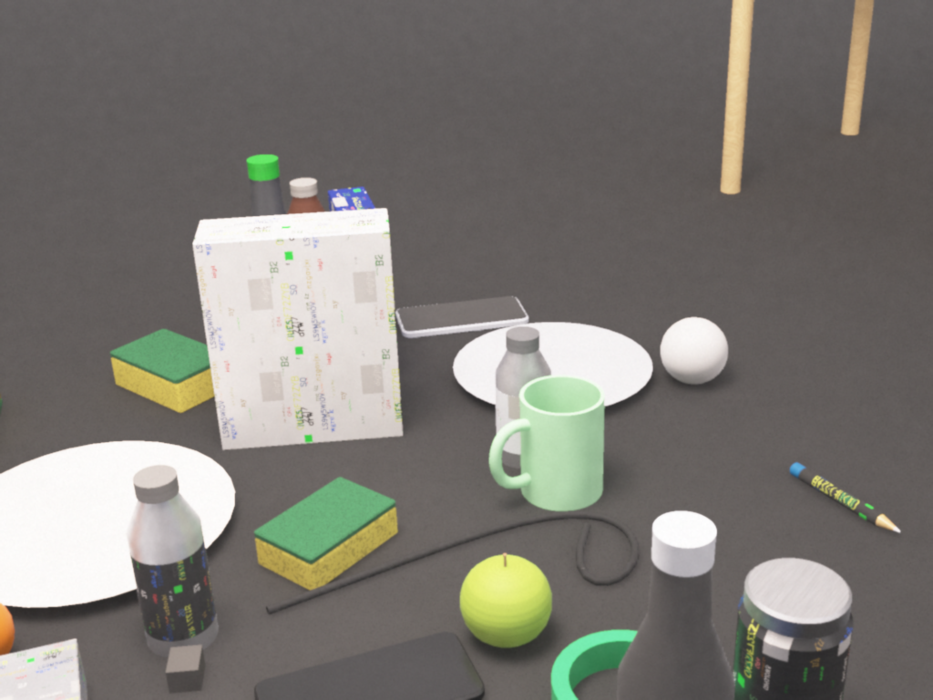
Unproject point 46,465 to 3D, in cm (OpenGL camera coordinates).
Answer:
(-38.0, -10.4, -106.0)

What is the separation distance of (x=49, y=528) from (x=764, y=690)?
0.60 m

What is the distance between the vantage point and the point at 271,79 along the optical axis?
2464 mm

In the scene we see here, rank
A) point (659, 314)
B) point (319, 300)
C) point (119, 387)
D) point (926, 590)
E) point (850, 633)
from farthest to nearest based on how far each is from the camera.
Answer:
point (659, 314) → point (119, 387) → point (319, 300) → point (926, 590) → point (850, 633)

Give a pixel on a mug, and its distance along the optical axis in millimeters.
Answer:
(557, 443), 962 millimeters

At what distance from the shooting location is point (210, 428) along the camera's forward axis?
1.14 m

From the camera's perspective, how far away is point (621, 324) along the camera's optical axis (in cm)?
132.0

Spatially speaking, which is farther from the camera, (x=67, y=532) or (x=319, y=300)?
(x=319, y=300)

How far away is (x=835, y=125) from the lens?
2012mm

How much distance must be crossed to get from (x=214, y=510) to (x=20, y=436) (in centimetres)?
27.3

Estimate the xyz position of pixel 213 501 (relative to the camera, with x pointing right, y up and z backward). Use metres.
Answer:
(-0.215, -0.129, -0.998)

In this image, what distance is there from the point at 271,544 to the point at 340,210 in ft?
1.23

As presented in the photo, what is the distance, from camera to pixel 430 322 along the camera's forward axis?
1322 mm

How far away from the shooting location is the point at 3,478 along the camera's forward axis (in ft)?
3.41

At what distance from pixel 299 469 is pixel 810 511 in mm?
448

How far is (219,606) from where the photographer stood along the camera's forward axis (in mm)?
891

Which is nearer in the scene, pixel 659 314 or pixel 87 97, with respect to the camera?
pixel 659 314

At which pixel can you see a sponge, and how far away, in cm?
(326, 533), 91.6 cm

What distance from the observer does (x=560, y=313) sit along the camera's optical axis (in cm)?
135.0
